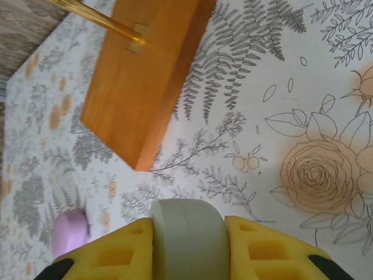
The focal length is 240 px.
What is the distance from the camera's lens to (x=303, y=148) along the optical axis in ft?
0.449

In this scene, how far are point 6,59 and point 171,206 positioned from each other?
1.979ft

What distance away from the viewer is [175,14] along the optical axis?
190mm

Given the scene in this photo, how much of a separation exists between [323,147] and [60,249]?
281 millimetres

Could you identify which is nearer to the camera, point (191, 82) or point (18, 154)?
point (191, 82)

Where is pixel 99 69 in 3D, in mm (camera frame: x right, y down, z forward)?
(-95, -77, 257)

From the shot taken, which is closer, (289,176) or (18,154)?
(289,176)

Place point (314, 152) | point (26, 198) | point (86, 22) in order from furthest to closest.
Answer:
point (26, 198), point (86, 22), point (314, 152)

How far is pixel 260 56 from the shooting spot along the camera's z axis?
0.159 m

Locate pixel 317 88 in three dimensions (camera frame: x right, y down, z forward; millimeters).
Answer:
(75, -30, 135)

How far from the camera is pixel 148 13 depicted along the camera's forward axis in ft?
0.695

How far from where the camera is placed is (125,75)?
0.227 m

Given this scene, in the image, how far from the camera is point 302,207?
135mm

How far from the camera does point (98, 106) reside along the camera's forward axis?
252 millimetres

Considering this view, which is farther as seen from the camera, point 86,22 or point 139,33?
point 86,22

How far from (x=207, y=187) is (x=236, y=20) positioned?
124mm

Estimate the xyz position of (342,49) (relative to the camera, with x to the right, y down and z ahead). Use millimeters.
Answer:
(86, -50, 128)

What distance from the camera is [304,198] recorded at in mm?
134

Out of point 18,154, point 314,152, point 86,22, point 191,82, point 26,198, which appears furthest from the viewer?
point 18,154

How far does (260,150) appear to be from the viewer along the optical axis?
0.503 feet

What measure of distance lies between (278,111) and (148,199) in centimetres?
13.6

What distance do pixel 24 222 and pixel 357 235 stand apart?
486 mm

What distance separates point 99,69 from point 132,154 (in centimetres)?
11.1
